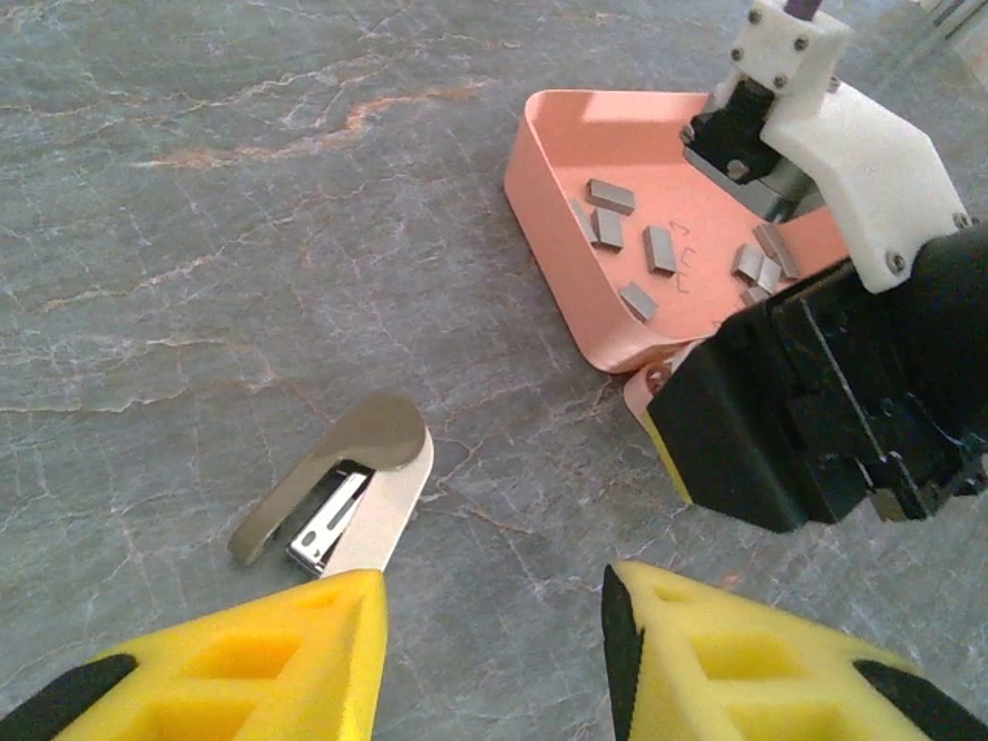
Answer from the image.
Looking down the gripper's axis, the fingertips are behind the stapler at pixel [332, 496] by 8 centimeters.
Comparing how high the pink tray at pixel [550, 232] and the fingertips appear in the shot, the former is higher.
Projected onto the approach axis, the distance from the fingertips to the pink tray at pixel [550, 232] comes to 19 centimeters.
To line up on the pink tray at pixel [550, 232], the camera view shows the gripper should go up.
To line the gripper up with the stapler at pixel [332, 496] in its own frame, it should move 5 centimeters to the left and 4 centimeters down.
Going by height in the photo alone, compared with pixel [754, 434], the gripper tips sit lower.
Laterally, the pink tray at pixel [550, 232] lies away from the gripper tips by 2 centimeters to the right.
